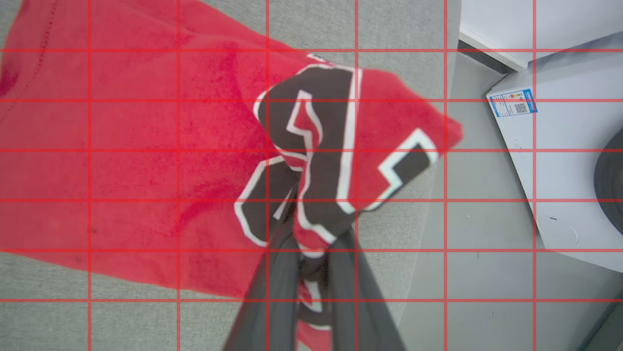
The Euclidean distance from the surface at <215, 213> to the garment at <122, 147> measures 3 inches.
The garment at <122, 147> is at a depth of 6 inches.
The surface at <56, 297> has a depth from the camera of 6 inches.
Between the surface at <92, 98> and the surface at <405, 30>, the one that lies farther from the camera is the surface at <405, 30>.
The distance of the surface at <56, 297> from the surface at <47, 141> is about 4 inches.
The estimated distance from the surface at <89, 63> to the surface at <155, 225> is 4 inches.
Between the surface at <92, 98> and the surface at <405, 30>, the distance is 10 inches.
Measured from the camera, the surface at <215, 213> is 6 inches away.
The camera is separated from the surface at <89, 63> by 6 inches.
